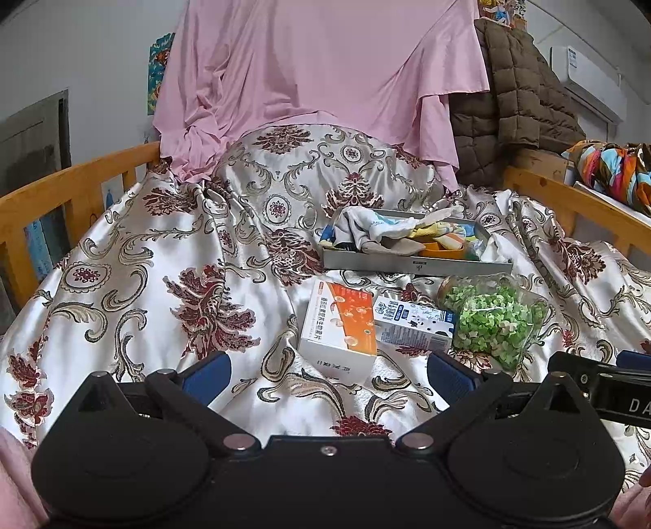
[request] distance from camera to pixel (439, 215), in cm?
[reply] Approx. 54.0 centimeters.
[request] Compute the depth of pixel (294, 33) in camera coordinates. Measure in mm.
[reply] Approx. 876 millimeters.
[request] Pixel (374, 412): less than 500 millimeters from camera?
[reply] Yes.
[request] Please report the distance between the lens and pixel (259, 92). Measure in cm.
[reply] Approx. 98.6 centimeters.
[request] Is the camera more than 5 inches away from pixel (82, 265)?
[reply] Yes.
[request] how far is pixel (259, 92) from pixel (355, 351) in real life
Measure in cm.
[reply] Approx. 109.6 centimeters.
